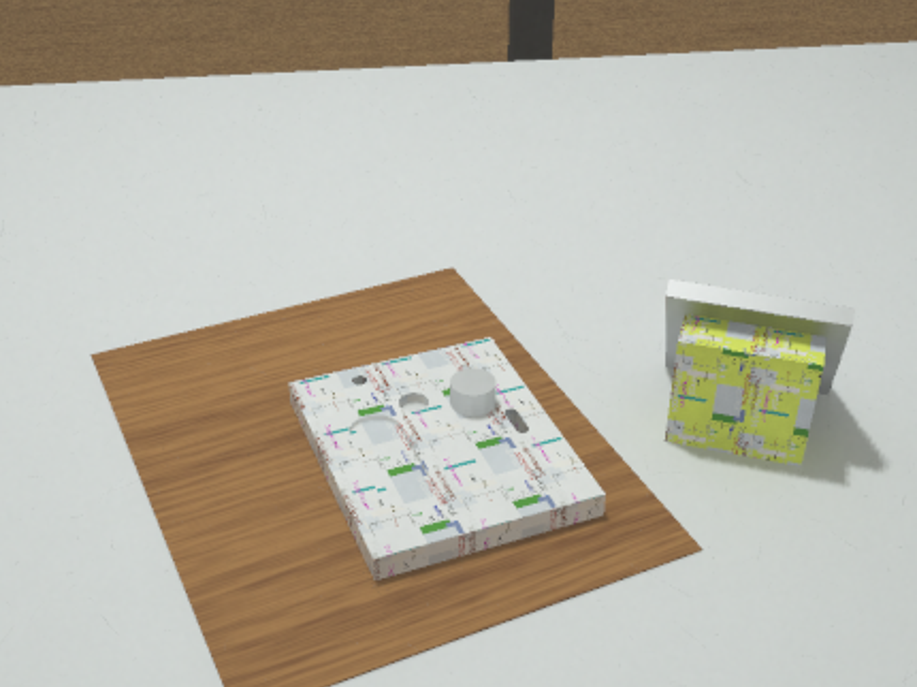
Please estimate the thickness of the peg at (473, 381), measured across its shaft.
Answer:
1.3 in
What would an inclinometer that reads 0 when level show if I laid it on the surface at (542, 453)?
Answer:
0 deg
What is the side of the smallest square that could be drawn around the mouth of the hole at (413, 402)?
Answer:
0.9 in
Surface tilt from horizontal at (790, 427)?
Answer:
90 deg
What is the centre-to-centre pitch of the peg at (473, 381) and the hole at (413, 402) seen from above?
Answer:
1.7 in
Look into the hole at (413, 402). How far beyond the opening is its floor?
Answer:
0.3 in
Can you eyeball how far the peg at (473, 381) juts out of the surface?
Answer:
0.8 in
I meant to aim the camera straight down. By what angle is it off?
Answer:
55 deg
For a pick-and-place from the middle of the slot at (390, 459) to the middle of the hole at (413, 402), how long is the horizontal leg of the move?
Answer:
2.6 in
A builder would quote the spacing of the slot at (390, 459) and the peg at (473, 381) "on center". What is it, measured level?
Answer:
3.4 in
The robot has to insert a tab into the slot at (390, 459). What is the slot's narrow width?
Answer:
1.5 in
